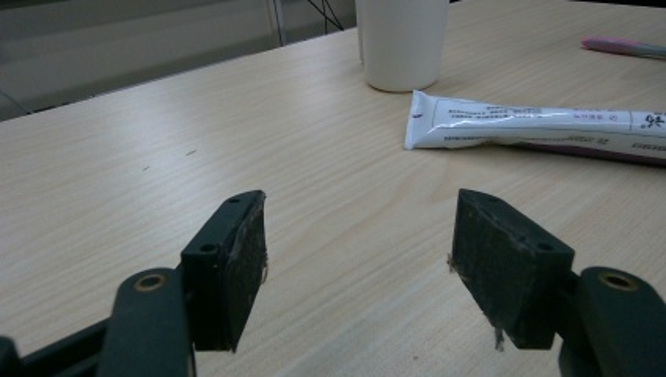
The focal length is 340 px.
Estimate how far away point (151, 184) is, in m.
0.223
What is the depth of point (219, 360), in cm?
12.5
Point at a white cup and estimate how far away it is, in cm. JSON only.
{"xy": [401, 38], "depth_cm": 27.5}
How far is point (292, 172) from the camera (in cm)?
22.2
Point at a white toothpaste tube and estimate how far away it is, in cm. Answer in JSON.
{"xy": [536, 128], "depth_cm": 19.8}
